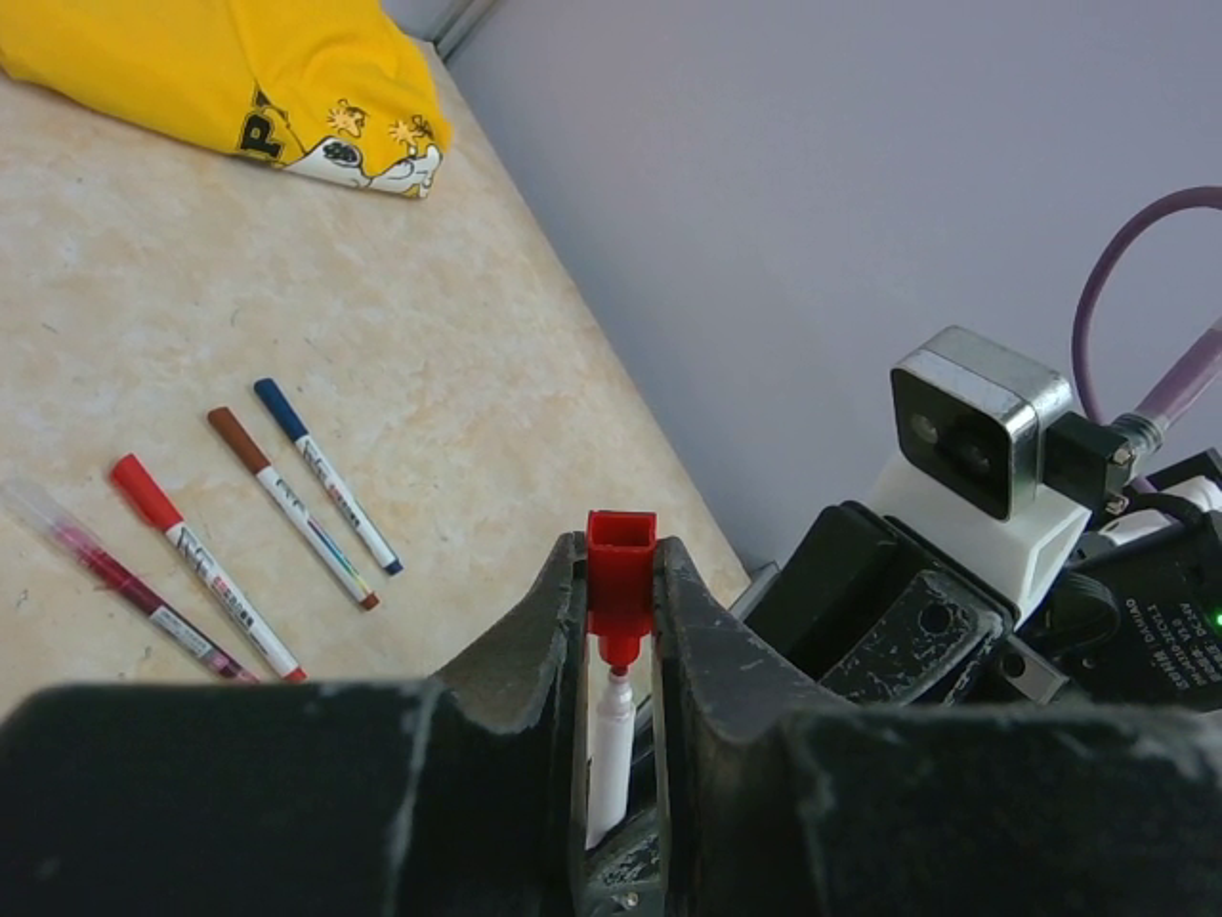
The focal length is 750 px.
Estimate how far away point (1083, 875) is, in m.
0.029
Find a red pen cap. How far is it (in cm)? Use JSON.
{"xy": [128, 476], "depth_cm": 35.7}
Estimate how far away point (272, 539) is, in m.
0.408
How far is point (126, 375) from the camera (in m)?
0.391
